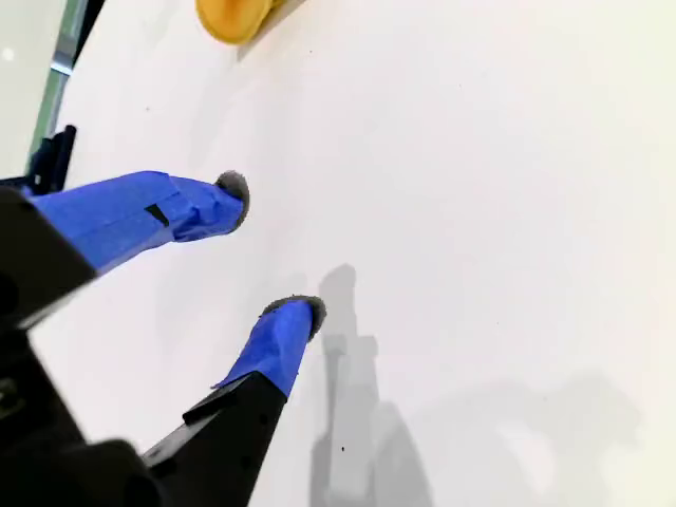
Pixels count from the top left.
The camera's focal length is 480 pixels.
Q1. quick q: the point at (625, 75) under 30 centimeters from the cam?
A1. Yes

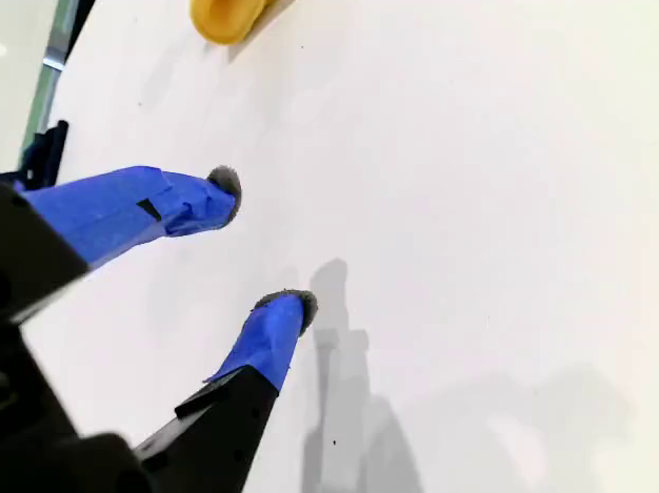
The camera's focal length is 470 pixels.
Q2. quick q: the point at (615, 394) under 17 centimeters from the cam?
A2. Yes

